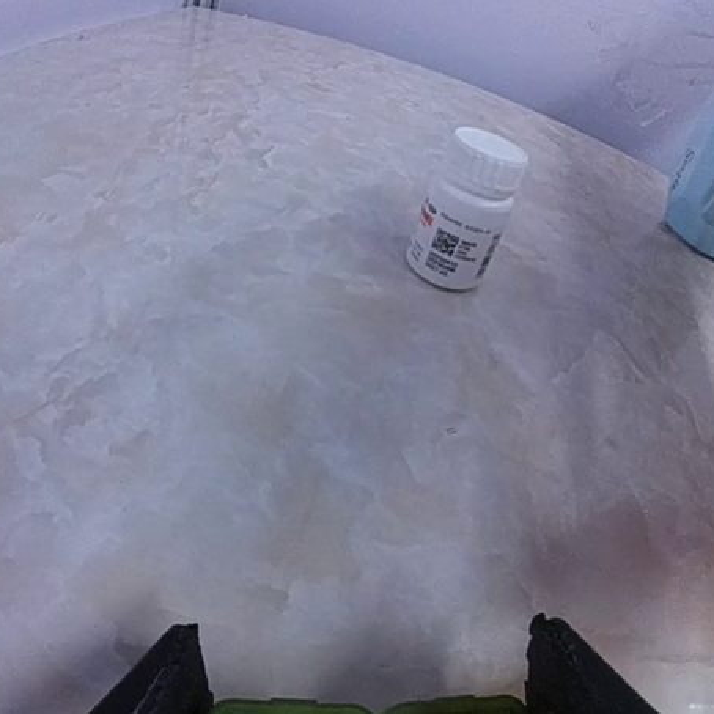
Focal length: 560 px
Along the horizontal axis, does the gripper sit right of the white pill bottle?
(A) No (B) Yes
(A)
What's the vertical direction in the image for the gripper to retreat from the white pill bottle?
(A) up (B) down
(B)
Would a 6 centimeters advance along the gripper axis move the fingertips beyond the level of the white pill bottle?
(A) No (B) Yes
(A)
